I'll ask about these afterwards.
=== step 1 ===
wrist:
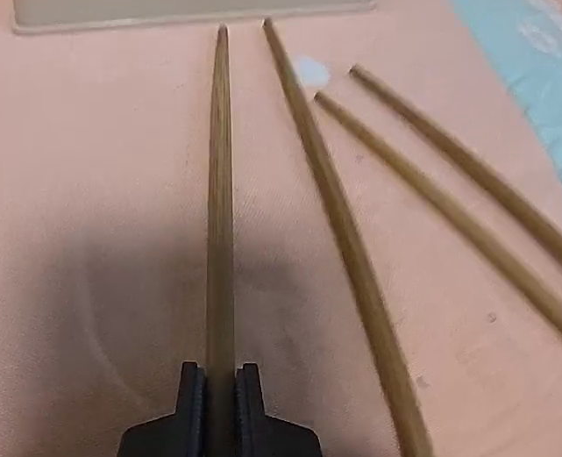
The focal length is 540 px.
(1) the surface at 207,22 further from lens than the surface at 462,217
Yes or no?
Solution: Yes.
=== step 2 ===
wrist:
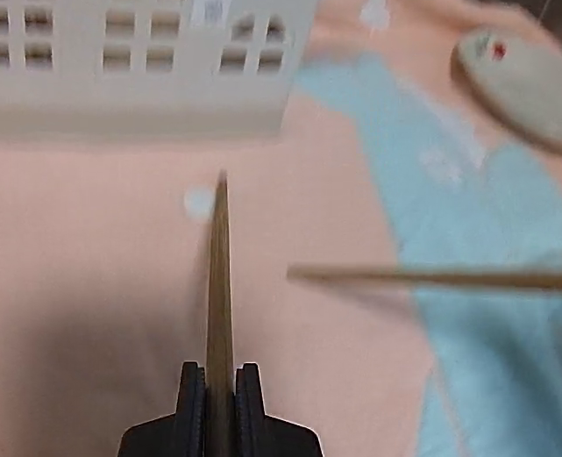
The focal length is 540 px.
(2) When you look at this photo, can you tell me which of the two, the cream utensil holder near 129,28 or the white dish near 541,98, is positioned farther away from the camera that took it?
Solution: The white dish.
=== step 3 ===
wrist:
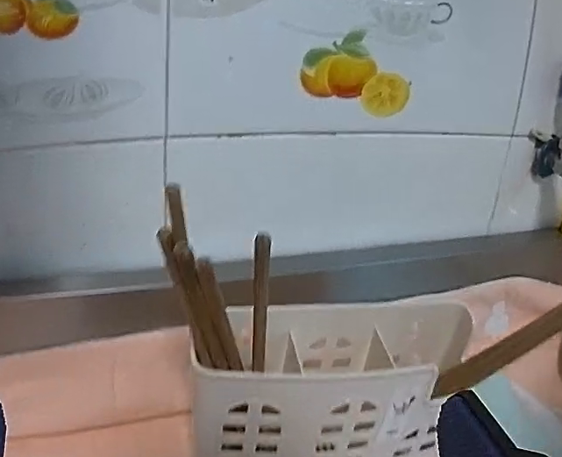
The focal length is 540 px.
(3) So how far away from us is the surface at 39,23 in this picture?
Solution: About 31.1 cm.
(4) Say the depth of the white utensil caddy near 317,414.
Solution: About 31.4 cm.
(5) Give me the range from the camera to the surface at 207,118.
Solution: About 38.5 cm.
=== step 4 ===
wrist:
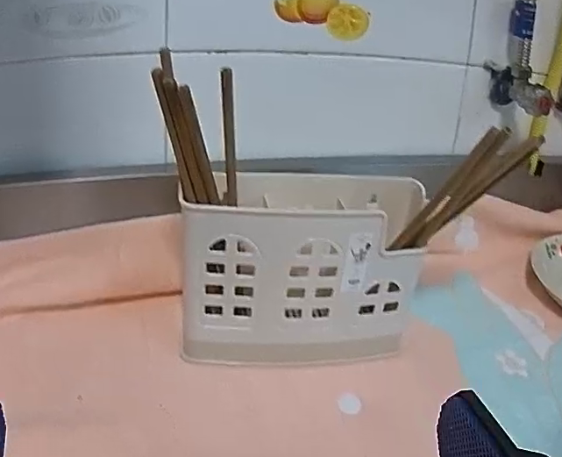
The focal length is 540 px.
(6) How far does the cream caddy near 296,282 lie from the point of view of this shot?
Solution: About 40.4 cm.
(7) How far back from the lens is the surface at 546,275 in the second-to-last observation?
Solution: About 56.9 cm.
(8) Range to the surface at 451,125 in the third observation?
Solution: About 46.1 cm.
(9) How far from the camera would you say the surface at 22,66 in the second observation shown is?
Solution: About 23.7 cm.
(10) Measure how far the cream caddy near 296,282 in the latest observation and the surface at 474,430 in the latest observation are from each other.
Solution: About 30.9 cm.
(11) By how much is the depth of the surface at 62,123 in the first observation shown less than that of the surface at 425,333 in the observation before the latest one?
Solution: 19.4 cm.
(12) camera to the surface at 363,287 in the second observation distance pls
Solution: About 25.8 cm.
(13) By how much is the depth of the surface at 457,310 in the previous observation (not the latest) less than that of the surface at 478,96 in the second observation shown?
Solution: 7.9 cm.
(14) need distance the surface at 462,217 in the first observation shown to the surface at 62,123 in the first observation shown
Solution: About 15.0 cm.
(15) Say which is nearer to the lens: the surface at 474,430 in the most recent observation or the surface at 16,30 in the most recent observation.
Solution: The surface at 474,430 in the most recent observation.
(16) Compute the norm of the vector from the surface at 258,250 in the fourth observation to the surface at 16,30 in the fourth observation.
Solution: About 28.3 cm.
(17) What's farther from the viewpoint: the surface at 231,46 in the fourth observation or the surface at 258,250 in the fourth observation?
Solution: The surface at 231,46 in the fourth observation.
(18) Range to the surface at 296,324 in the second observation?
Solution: About 23.1 cm.
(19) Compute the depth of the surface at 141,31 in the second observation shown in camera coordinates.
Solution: About 24.3 cm.
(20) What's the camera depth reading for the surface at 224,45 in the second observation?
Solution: About 26.5 cm.
